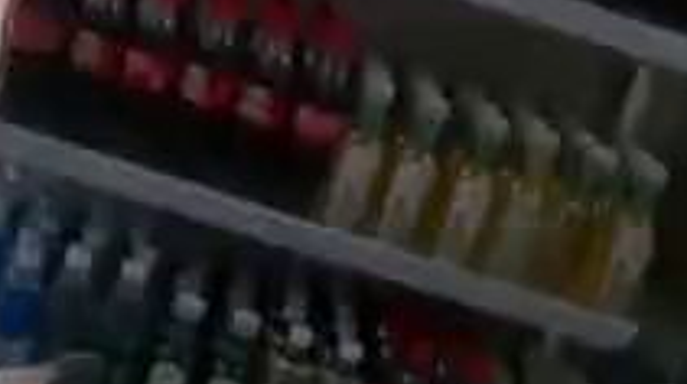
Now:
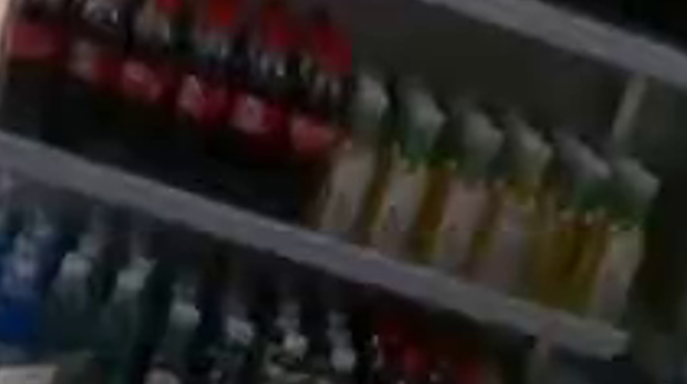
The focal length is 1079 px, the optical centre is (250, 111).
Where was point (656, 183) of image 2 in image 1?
[665, 174]
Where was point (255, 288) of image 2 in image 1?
[260, 279]
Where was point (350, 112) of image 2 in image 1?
[355, 102]
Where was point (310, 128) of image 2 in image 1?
[316, 118]
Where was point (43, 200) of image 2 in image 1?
[47, 191]
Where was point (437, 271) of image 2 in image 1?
[444, 263]
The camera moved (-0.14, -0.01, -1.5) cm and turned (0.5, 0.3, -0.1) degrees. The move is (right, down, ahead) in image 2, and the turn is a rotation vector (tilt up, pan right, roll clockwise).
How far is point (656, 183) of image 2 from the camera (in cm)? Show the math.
In image 1: (665, 174)
Lens distortion: small
Without the rotation = (665, 174) rotated by (-0.5, -0.3, 0.1) degrees = (659, 184)
Disparity in x = 659 - 656 = 3 px, too small to triangulate
Estimated depth: about 135.6 cm
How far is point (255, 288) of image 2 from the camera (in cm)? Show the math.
In image 1: (260, 279)
Lens distortion: small
Without the rotation = (260, 279) rotated by (-0.5, -0.3, 0.1) degrees = (254, 289)
Disparity in x = 254 - 255 = -1 px, too small to triangulate
Estimated depth: about 150.0 cm
